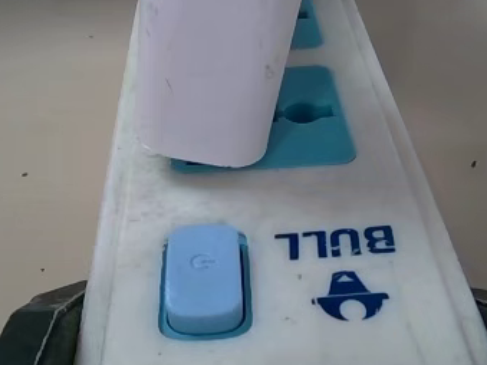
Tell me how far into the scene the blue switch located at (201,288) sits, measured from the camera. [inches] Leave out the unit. 3.0
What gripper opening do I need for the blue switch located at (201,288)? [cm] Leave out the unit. 1.1
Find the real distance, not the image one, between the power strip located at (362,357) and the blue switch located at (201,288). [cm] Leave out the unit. 2.3
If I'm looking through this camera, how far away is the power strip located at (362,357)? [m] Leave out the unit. 0.071
